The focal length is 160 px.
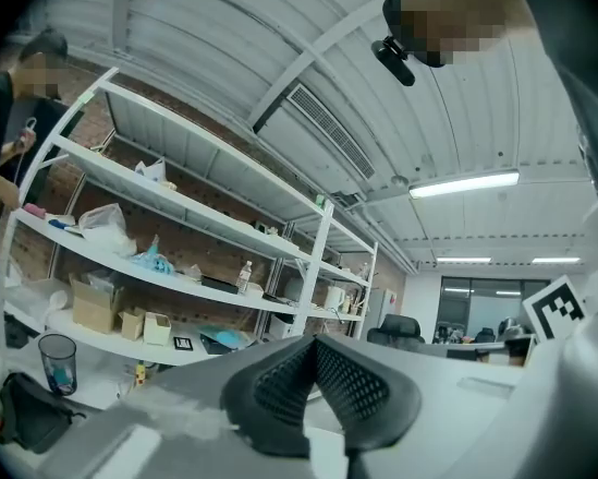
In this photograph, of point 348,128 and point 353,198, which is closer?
point 348,128

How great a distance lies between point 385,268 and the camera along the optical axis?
132.61 inches

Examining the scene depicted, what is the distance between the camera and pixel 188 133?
2.713ft

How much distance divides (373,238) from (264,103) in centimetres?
258.4

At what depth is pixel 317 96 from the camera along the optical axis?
1291 mm

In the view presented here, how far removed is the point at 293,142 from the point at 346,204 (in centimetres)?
123.1

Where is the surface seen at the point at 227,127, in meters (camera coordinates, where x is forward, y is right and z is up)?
(1.498, -0.762, 1.188)

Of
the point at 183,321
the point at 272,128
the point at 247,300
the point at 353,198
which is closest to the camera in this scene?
the point at 247,300

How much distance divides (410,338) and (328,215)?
1.240 m

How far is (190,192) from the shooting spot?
128.8 centimetres

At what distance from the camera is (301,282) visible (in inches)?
67.15

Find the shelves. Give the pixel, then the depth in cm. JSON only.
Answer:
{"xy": [173, 241], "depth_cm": 118.5}

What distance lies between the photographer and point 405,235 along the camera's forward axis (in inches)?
120.70

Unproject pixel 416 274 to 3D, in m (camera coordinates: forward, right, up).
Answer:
(4.074, 3.423, -0.986)

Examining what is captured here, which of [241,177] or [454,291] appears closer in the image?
[241,177]

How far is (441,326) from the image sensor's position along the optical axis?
122.89 inches

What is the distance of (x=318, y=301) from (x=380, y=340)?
108.6cm

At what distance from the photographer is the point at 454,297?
320.9 centimetres
